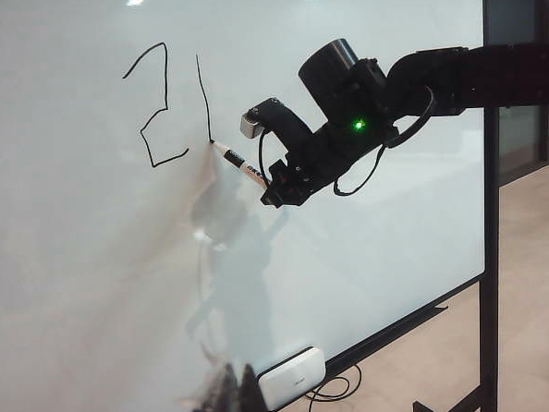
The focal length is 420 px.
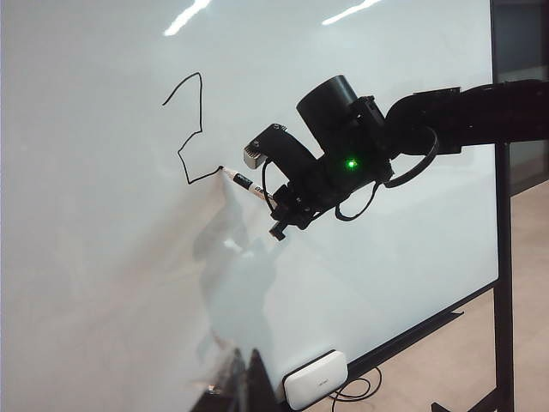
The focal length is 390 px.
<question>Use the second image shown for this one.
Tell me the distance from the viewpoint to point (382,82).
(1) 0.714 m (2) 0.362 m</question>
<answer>1</answer>
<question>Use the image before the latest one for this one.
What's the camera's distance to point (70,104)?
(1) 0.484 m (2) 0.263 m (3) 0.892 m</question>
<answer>1</answer>
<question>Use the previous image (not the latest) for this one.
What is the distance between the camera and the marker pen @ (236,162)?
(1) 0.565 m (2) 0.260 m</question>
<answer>1</answer>
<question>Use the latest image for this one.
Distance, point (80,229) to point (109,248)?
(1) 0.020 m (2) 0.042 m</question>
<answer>2</answer>
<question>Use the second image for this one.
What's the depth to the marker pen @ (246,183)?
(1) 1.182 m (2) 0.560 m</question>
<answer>2</answer>
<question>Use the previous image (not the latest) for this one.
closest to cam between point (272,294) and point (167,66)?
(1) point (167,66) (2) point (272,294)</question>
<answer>1</answer>
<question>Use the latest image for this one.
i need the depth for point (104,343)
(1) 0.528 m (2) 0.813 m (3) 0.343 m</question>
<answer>1</answer>
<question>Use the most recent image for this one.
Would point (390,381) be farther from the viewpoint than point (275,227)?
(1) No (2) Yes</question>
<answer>2</answer>
